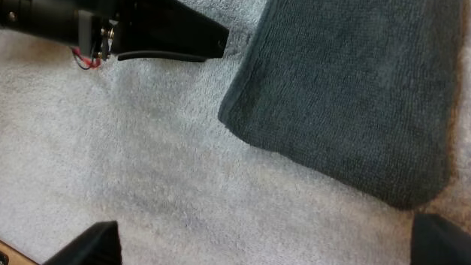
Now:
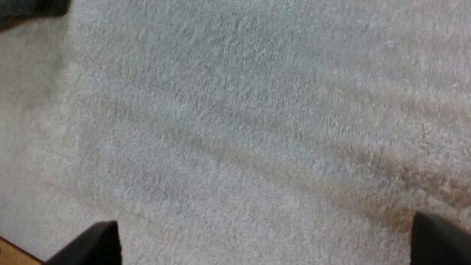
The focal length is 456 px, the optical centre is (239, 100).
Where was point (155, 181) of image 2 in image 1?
[164, 193]
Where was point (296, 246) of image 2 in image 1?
[305, 262]
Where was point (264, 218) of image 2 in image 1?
[272, 232]
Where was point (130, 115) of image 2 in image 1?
[140, 127]
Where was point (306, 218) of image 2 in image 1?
[315, 233]
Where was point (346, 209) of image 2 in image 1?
[356, 225]
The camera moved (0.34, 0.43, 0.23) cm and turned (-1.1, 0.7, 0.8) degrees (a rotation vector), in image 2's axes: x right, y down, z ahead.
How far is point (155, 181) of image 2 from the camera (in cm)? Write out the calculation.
Same point in image 1: (164, 193)
Lens distortion: small
Without the rotation = (164, 193) rotated by (1.1, -0.7, -0.8) degrees = (160, 185)
Parallax in x = 160 - 155 = 5 px, too small to triangulate
Estimated depth ≈ 37.3 cm
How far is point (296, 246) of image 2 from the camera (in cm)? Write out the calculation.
Same point in image 1: (305, 262)
Lens distortion: small
Without the rotation = (305, 262) rotated by (1.1, -0.7, -0.8) degrees = (301, 251)
Parallax in x = 301 - 296 = 5 px, too small to triangulate
Estimated depth ≈ 31.4 cm
